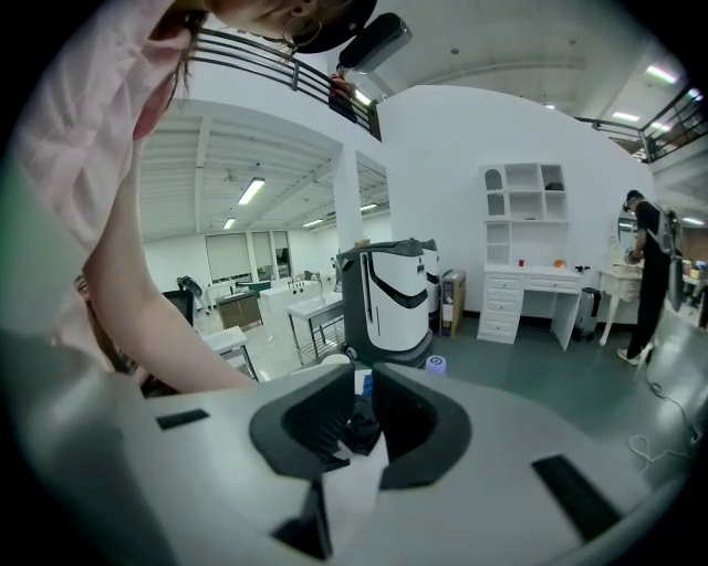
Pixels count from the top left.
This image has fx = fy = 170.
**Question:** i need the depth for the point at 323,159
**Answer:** 2293mm

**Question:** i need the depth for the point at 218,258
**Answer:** 4252mm

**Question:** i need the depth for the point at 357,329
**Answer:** 1409mm

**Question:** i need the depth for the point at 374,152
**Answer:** 2092mm

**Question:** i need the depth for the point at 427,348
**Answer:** 1319mm

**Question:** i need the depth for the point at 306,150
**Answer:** 1979mm

